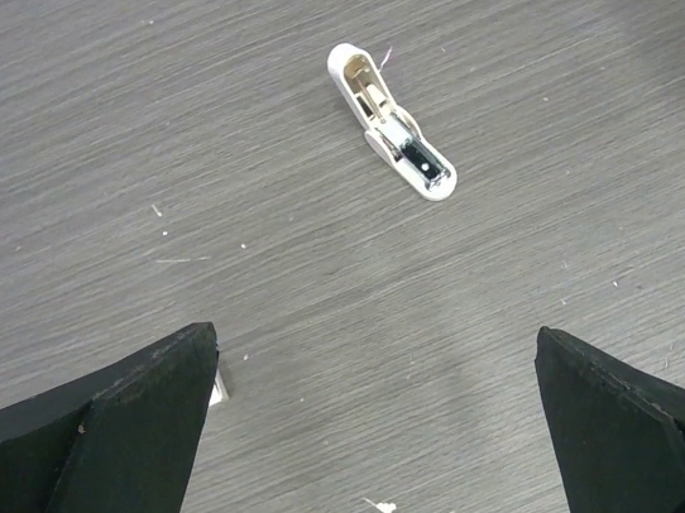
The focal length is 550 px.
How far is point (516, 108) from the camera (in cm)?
36.7
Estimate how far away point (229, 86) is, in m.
0.38
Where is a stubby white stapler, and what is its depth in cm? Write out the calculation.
Pixel: (397, 142)
Endpoints: (332, 50), (443, 198)
Span in the image = √((443 − 332)² + (198 − 50)²) = 185 px
Physical span ≈ 11.3 cm
Depth = focal length × physical span / span in the image = 550 × 11.3 / 185 = 33.6 cm
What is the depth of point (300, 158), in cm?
37.1
